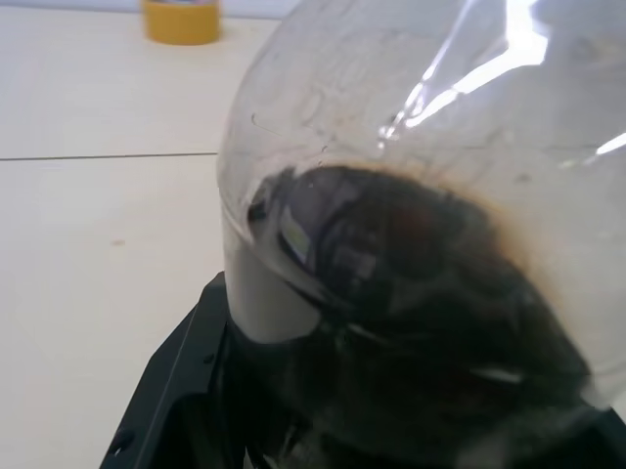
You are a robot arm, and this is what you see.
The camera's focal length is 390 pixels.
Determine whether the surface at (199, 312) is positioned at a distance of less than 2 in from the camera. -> No.
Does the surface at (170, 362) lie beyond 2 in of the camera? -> Yes.
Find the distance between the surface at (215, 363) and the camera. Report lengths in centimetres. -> Around 6.5 cm.
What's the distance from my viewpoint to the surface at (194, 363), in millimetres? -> Around 65 mm.
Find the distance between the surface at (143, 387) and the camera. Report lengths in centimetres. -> Around 6.3 cm.
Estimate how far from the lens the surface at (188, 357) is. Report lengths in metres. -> Around 0.066 m.
